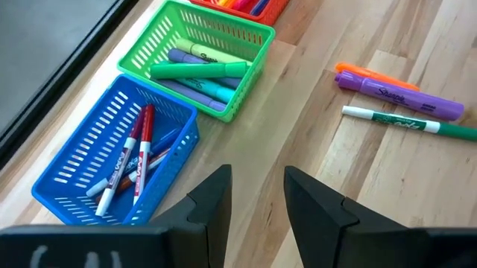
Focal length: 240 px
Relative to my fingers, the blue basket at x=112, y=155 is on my left.
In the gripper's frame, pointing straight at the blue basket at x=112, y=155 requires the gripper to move down.
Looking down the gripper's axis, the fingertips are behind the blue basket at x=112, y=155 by 167 millimetres.
